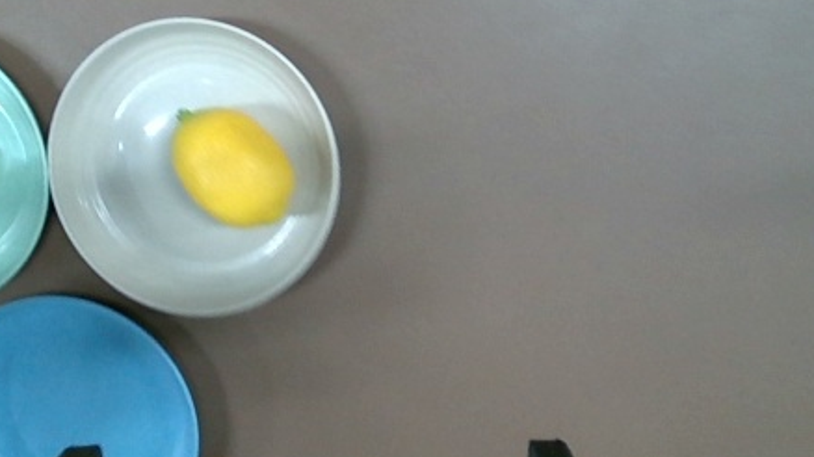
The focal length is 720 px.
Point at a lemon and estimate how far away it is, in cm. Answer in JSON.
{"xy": [233, 168], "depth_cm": 43.0}
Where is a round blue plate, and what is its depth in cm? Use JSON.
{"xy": [47, 374], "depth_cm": 51.4}
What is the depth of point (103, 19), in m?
0.49
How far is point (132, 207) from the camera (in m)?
0.50
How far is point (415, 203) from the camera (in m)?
0.49
